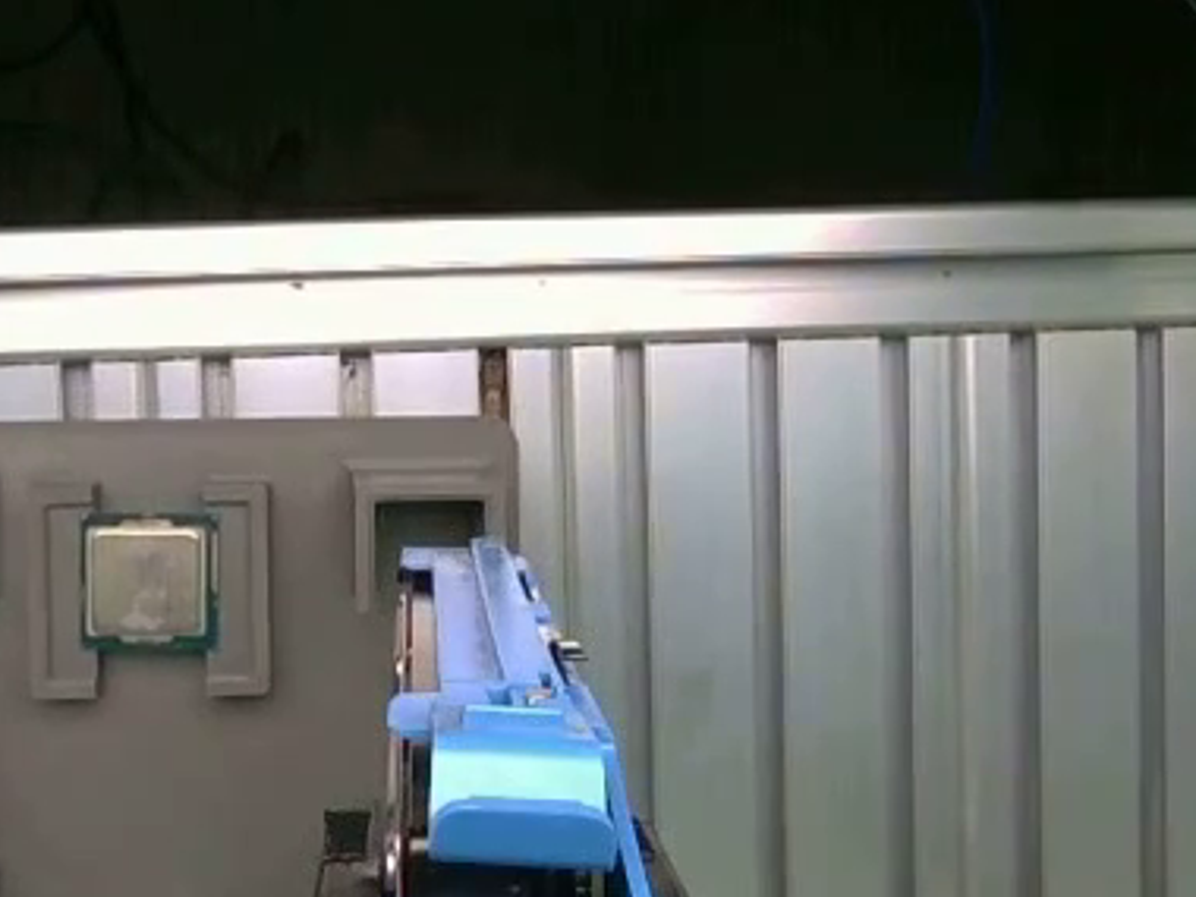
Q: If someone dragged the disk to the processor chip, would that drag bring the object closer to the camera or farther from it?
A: Farther
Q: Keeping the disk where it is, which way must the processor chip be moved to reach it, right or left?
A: Right
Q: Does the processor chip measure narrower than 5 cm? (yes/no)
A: Yes
